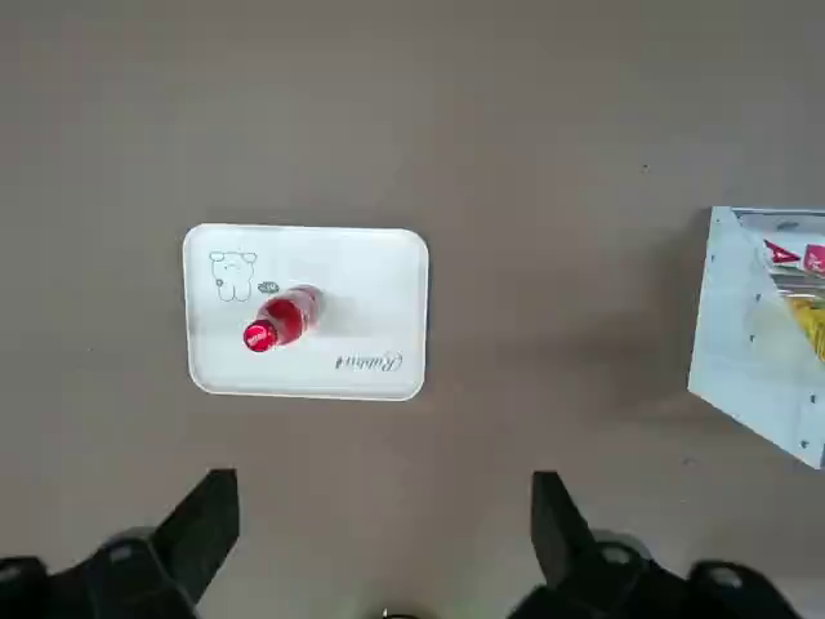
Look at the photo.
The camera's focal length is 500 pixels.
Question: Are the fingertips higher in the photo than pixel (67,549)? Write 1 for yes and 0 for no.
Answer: 1

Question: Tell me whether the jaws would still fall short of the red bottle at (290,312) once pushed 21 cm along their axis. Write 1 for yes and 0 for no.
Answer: 1

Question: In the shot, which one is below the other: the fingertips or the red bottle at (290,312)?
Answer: the fingertips

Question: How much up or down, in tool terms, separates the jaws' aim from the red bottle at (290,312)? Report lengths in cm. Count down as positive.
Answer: -0.9

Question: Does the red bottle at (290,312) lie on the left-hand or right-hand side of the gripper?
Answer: left

